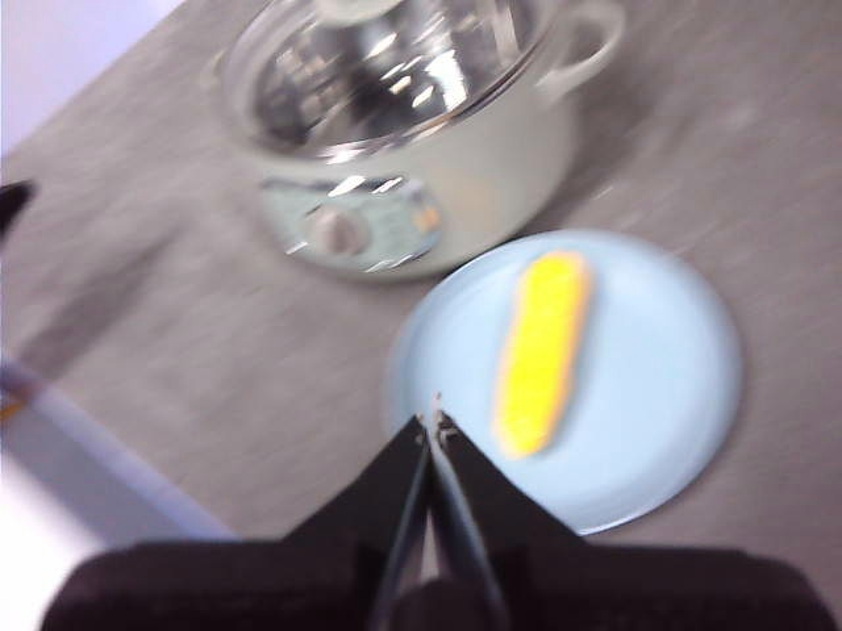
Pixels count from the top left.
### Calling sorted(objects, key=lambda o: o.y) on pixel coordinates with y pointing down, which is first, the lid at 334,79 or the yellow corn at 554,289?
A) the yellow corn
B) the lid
B)

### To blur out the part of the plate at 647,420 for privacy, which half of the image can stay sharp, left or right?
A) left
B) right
A)

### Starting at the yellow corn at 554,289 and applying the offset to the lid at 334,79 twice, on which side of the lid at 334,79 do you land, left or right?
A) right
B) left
B)

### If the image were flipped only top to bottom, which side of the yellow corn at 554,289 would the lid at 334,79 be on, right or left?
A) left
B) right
A)

